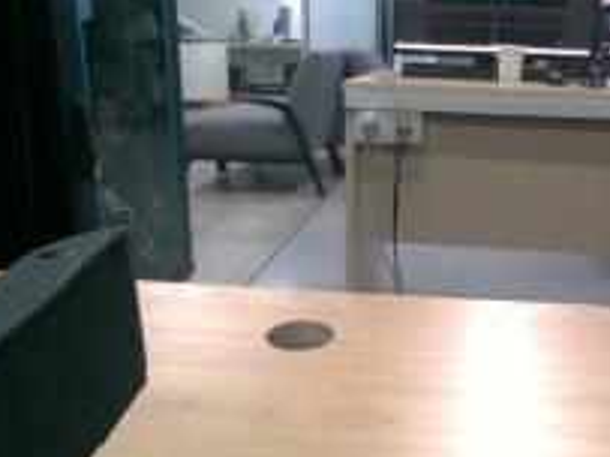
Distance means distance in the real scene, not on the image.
Can you estimate how far the point at column 286, row 347 is from the point at column 106, row 58? Answer: 1.40 m
How far is the point at column 404, row 106 away from the point at column 608, row 118? Answer: 0.48 m
Guess how far the point at column 286, row 347 is from the lens. Answer: 0.47 m
Work out how far the point at column 608, row 118 is from the camera's viewpoint. Answer: 1.43 m
